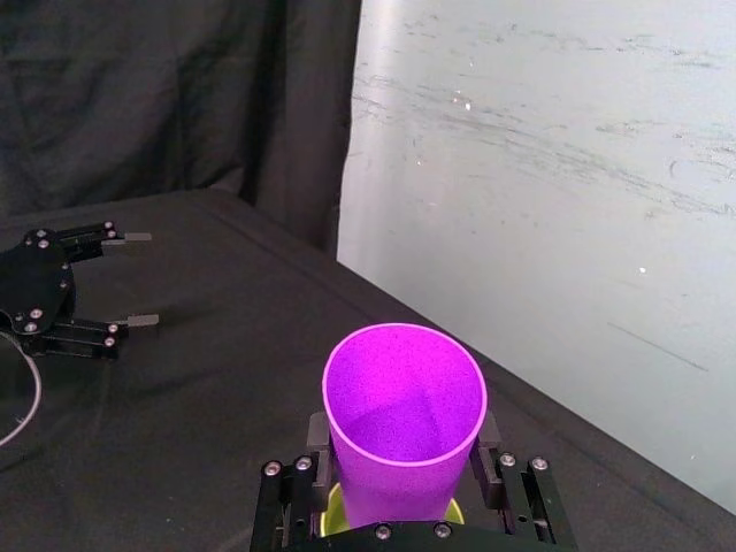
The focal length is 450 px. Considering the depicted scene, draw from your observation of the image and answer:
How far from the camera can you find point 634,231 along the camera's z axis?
55.9 centimetres

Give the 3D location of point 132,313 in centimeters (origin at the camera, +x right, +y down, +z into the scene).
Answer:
(-24.7, 3.1, 46.4)

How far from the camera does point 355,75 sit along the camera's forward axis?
0.865 metres

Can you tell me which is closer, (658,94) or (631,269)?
(658,94)

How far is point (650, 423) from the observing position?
0.604 metres

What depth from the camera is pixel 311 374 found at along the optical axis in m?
0.410

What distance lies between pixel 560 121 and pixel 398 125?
307 millimetres

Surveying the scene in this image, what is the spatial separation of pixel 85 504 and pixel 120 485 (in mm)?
21

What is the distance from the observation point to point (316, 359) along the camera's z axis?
16.92 inches

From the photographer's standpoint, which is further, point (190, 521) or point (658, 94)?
point (658, 94)

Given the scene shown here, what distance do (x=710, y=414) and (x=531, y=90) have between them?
1.541 feet

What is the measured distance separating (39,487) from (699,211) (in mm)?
656

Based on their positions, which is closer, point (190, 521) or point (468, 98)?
point (190, 521)

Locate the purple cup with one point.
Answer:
[403,431]

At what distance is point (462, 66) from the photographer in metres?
0.682

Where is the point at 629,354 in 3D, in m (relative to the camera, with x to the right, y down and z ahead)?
(0.344, 0.096, 0.602)

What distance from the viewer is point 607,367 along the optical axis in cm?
63.1

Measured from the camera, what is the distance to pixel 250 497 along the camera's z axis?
303 mm
